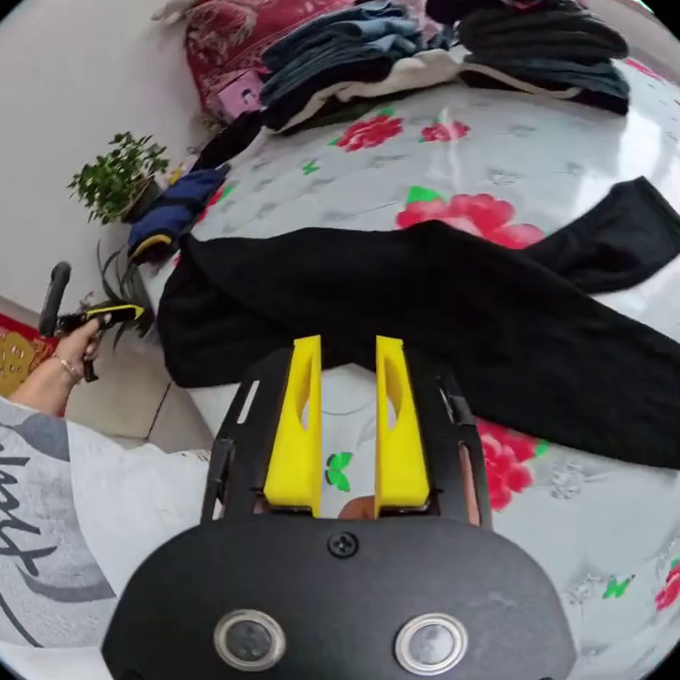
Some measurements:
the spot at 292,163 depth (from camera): 50.5 centimeters.
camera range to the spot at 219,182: 66.6 centimeters.
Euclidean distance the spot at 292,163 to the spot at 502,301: 54.1 centimeters.
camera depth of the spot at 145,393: 173.1 centimeters.
